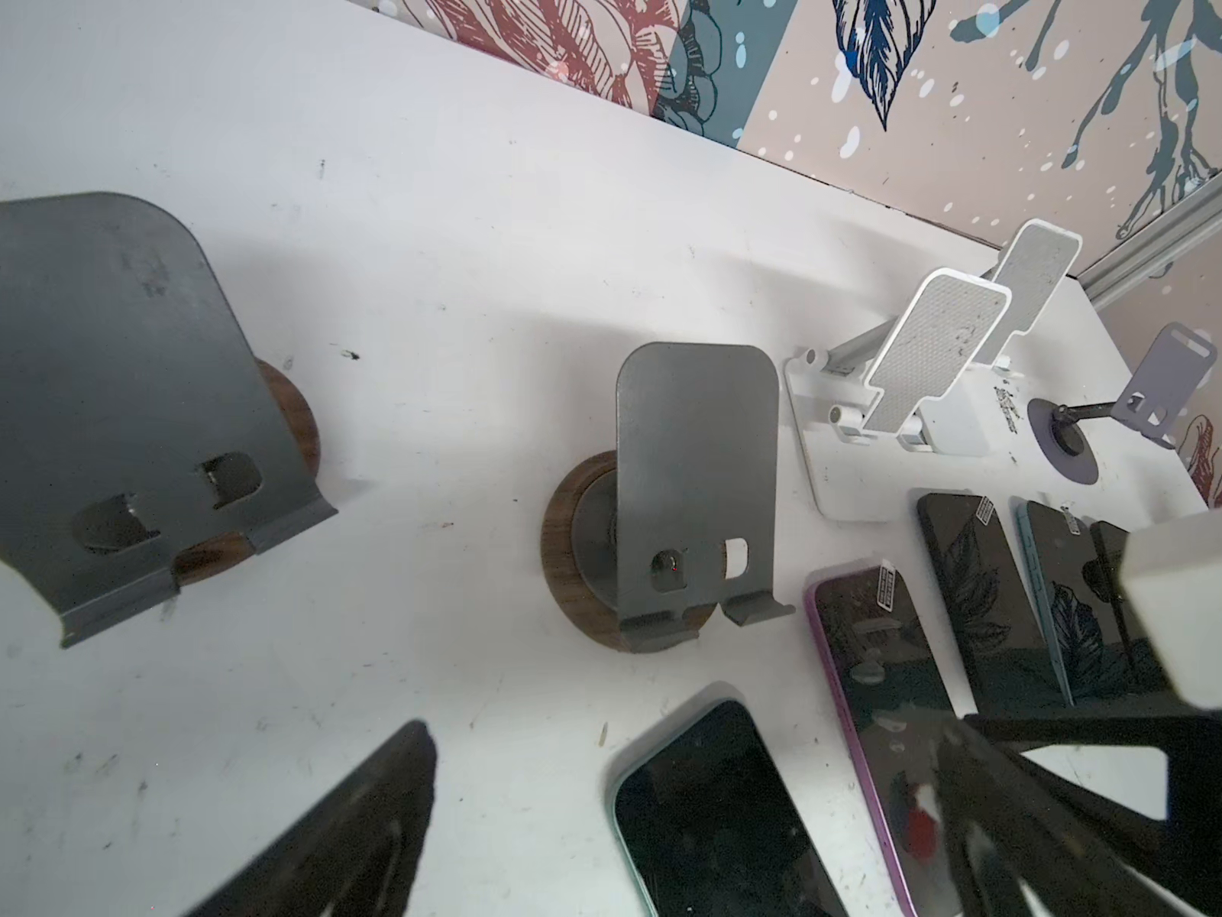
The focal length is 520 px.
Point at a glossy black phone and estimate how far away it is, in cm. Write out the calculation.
Position in the image: (710, 826)
Edges: (638, 879), (793, 804)
Size in the image = √((793 - 638)² + (879 - 804)²) = 172 px
True size ≈ 7.2 cm
Distance = focal length × true size / size in the image = 520 × 7.2 / 172 = 21.8 cm
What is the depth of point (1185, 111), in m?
0.532
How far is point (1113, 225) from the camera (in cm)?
64.9
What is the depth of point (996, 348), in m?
0.383
